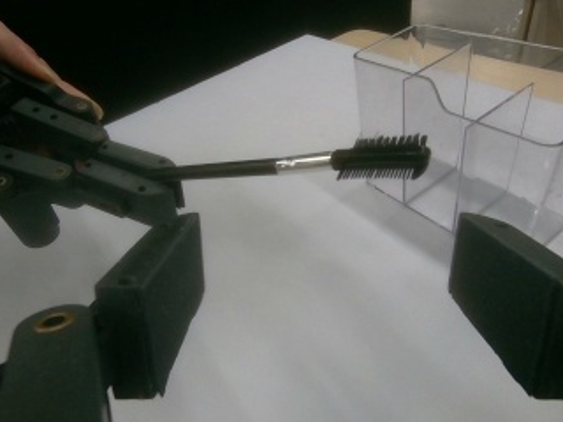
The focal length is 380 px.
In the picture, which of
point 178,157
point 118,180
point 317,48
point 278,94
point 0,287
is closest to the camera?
point 118,180

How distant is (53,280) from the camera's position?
0.949ft

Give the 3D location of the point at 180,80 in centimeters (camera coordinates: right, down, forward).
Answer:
(-22.6, -29.4, 86.2)

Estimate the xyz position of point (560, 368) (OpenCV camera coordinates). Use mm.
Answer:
(48, 27, 65)

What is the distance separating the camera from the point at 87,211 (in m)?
0.346

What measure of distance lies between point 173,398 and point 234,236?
116mm

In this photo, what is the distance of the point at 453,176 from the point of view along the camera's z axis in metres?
0.215

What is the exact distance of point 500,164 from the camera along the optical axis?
18.5 cm

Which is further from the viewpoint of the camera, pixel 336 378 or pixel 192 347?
pixel 192 347

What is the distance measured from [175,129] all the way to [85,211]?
0.136 meters

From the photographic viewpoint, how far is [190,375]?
8.34 inches

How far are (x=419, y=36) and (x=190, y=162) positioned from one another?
22.7 centimetres

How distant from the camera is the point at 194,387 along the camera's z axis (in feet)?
0.677

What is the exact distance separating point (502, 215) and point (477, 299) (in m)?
0.142

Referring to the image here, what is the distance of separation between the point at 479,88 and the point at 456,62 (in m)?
0.026

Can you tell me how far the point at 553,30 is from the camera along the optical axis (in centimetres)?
145.4

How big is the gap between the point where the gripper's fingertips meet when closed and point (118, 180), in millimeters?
94

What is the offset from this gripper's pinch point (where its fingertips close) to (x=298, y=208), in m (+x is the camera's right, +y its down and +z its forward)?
(0.001, -0.009, 0.180)

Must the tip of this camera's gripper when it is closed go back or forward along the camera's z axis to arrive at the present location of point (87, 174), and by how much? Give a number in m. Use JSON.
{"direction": "forward", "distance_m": 0.047}

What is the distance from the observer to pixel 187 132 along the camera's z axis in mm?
416

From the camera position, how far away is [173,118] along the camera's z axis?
1.474 ft

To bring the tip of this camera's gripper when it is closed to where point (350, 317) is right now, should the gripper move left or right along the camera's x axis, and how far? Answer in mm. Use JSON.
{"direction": "right", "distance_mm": 28}

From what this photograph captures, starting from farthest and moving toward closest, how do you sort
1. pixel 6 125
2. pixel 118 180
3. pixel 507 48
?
1. pixel 507 48
2. pixel 6 125
3. pixel 118 180

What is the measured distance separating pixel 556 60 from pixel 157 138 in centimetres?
35.9

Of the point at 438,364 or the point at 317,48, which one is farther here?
the point at 317,48

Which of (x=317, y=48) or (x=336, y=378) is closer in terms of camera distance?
(x=336, y=378)

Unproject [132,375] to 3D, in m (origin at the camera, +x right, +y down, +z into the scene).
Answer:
(-0.024, 0.027, 0.063)
